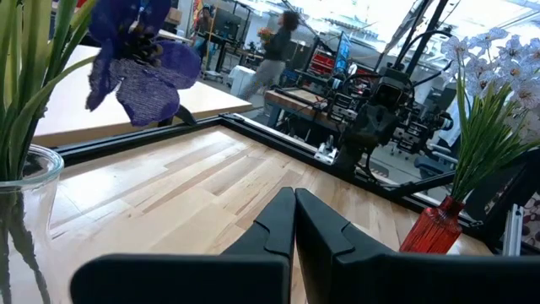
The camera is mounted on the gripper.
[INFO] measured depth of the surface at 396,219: 59 cm
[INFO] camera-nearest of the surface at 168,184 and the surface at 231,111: the surface at 168,184
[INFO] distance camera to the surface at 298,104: 173 cm
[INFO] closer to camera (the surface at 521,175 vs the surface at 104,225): the surface at 104,225
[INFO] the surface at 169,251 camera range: 30 cm
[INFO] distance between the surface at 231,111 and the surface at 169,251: 80 cm
